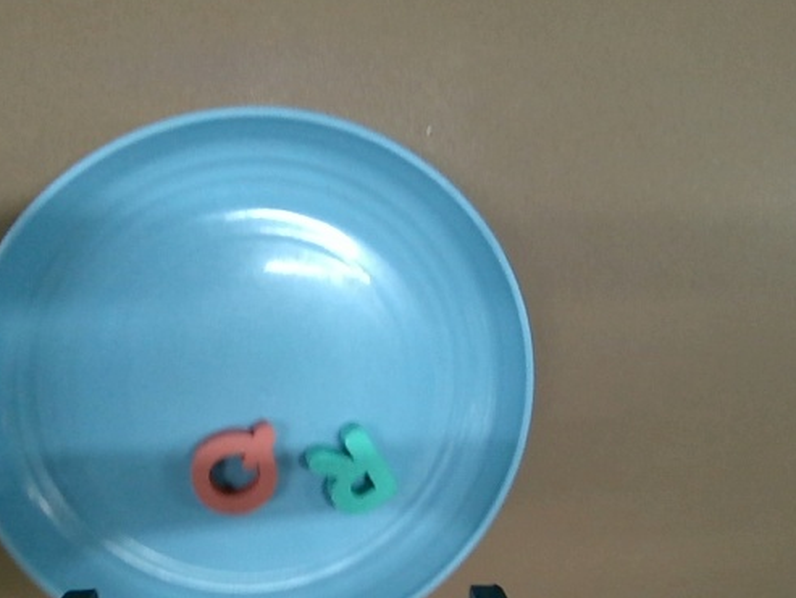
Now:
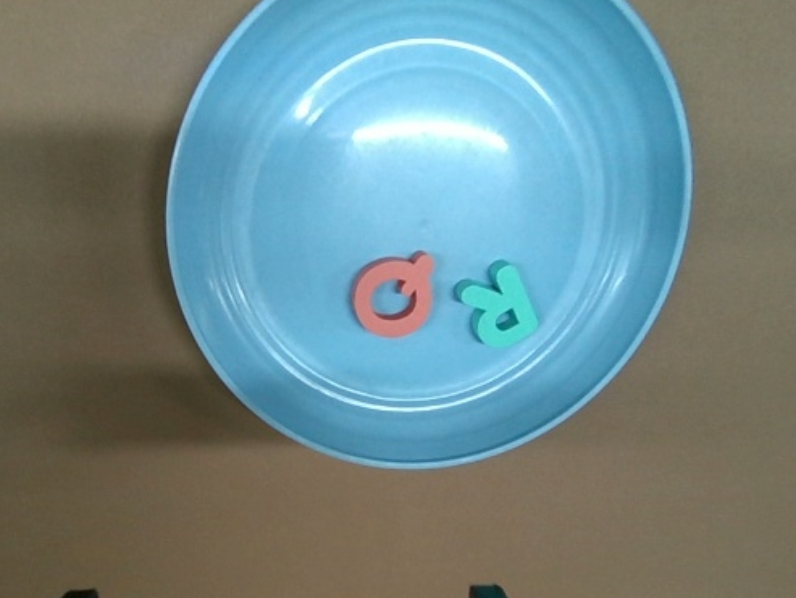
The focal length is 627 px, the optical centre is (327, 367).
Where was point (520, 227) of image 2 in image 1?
[367, 387]
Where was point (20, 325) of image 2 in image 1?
out of view
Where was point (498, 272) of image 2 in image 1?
[347, 437]
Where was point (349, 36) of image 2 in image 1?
[159, 208]
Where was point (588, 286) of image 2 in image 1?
[445, 443]
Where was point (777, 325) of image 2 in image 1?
[642, 461]
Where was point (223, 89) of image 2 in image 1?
[15, 272]
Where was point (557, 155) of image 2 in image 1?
[398, 314]
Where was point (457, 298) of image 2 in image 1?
[306, 466]
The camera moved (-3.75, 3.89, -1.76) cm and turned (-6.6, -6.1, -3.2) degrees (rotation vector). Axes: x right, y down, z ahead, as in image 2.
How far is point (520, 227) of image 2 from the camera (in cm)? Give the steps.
In image 1: (367, 387)
Lens distortion: small
Without the rotation = (367, 387) rotated by (6.6, 6.1, 3.2) degrees = (436, 319)
Disparity in y = 319 − 227 = 92 px
Pixels from centre = 319 − 367 = -48 px
Depth = (focal length × move down − pixels from centre × move ahead) / disparity = (627 × 3.89 − (-48) × (-1.76)) / 92 = (2439.03 − 84.48) / 92 = 2354.55 / 92 = 25.6 cm
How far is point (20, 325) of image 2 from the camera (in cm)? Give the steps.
In image 1: out of view, so can't triangulate
Estimated depth ≈ 25.5 cm
